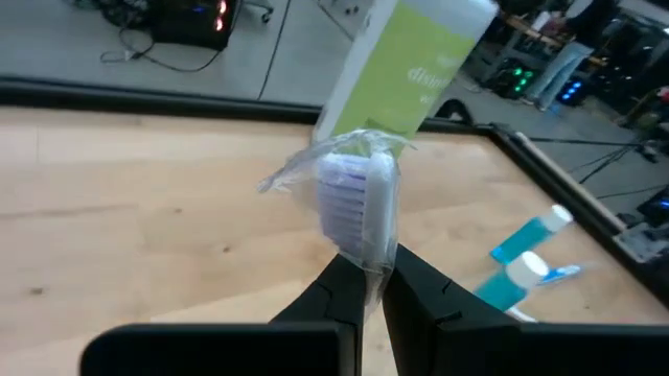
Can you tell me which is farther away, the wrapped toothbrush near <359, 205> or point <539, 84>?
Point <539, 84>, by depth.
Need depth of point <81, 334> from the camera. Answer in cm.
Roughly 19.1 centimeters.
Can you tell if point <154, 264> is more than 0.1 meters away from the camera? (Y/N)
Y
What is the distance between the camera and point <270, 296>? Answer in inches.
10.0 inches from the camera.
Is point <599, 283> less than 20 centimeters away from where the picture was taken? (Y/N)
N
